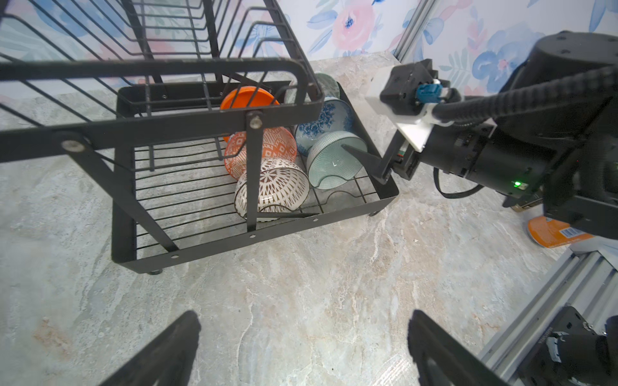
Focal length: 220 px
The sideways correction needed to align the end effector with the rack at 267,234 is 5 cm left.
The forward offset of the rack at 267,234 from the gripper's fingertips along the gripper's pointing direction is 22 cm.
